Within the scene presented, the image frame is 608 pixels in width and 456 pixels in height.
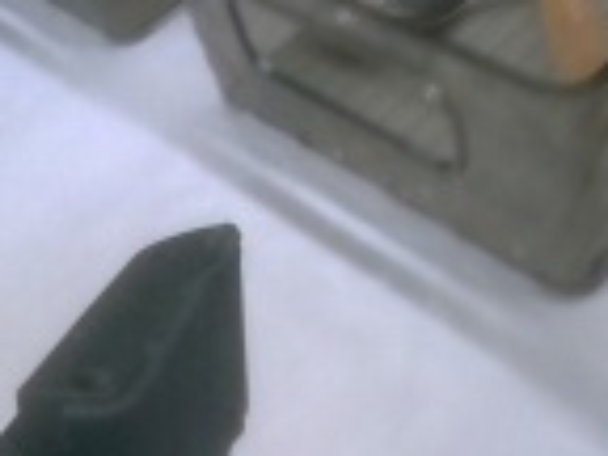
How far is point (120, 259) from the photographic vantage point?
0.28 metres

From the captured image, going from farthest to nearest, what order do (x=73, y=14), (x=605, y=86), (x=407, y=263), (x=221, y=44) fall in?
(x=73, y=14) → (x=221, y=44) → (x=407, y=263) → (x=605, y=86)

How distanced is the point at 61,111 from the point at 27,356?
0.10m

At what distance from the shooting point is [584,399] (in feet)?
0.72

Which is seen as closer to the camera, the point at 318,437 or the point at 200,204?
the point at 318,437

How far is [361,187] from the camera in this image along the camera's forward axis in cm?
28.0

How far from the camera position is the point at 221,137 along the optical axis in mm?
310

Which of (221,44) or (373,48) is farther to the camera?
(221,44)

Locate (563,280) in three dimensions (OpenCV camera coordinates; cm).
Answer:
(6.8, 1.4, 23.4)

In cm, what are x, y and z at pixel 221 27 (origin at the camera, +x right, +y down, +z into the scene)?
(-2.4, -6.0, 27.9)

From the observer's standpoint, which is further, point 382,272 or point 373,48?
point 382,272

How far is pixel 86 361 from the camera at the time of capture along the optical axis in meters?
0.07

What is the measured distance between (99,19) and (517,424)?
218 millimetres

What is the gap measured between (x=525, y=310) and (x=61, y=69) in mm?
202

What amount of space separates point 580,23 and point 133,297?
0.774 ft

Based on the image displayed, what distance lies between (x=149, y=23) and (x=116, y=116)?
0.149ft

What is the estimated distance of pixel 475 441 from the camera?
220mm

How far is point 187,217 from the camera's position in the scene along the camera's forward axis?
0.951ft

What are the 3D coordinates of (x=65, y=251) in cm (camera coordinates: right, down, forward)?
(-7.2, 0.7, 29.2)

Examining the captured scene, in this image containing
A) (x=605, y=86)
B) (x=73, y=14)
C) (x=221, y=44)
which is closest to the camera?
(x=605, y=86)

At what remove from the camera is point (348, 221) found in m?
0.27

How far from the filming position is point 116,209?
30.0 cm

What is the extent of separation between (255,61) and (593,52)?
10.5cm
